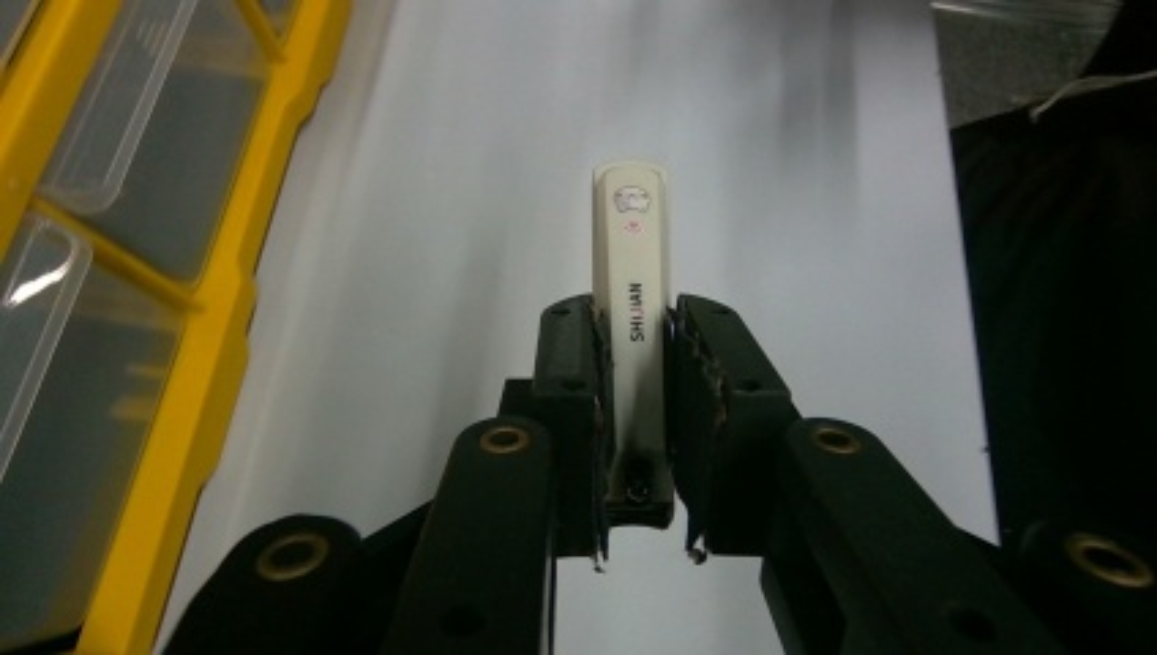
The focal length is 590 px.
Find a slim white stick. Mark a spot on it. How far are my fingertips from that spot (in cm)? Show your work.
Where the fingertips would meet: pixel (629, 367), depth: about 11.4 cm
Slim white stick: pixel (631, 279), depth: about 9.4 cm
Forward = object depth - fingertip depth = 9.4 - 11.4 = -2.0 cm
Right of the fingertips: about -0.1 cm
Down from the fingertips: about -1.5 cm
Straight-line distance = sqrt(forward^2 + right^2 + down^2) = sqrt((-2.0)^2 + (-0.1)^2 + (-1.5)^2) = 2.5 cm
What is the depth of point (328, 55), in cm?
29.1
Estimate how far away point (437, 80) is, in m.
0.301
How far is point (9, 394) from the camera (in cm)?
14.7
